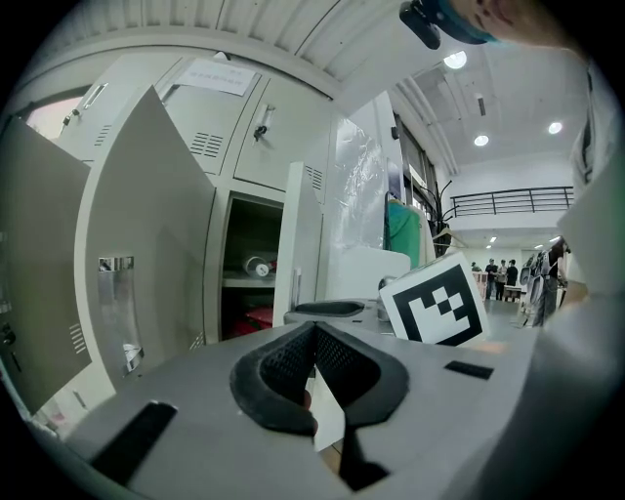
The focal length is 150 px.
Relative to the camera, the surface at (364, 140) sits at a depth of 0.69 metres.
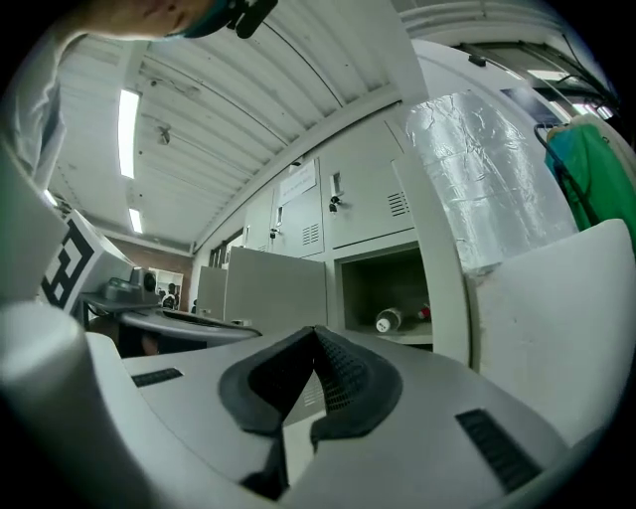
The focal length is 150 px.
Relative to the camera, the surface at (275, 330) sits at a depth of 0.29 metres.
